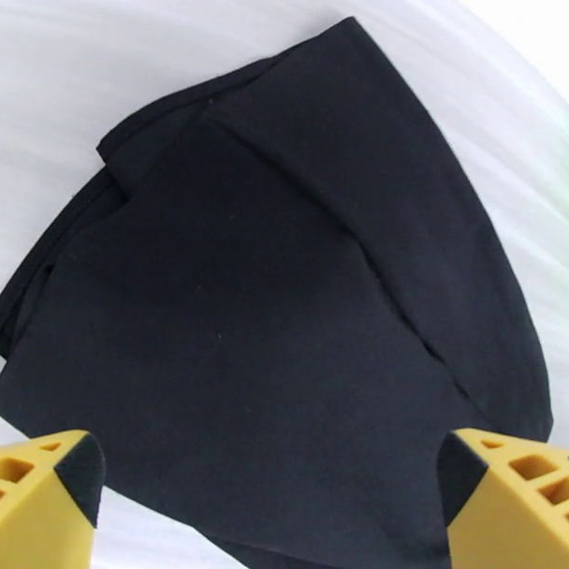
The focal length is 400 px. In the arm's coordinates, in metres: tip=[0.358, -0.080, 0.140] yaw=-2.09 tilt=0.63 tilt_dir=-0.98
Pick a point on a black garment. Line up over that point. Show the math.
Black garment: at (274, 300)
Where the gripper would land: (192, 378)
Gap right in the image ≈ 0.046 m
Gap up in the image ≈ 0.044 m
Image right, in the arm's axes = (cos(yaw), sin(yaw)) = (cos(-2.09), sin(-2.09)) = (-0.496, -0.868)
Image up, in the arm's axes = (-sin(yaw), cos(yaw)) = (0.868, -0.496)
Move = gap right × image right + gap up × image up = 0.046 × (-0.496, -0.868) + 0.044 × (0.868, -0.496) = (0.015, -0.062) m
New position = tip + move = (0.358, -0.080) + (0.015, -0.062) = (0.373, -0.142) m
Length of the move = √(0.015² + (-0.062)²) = 0.064 m
Already lined up (within 0.02 m)? 0.064 ≥ 0.02, so no
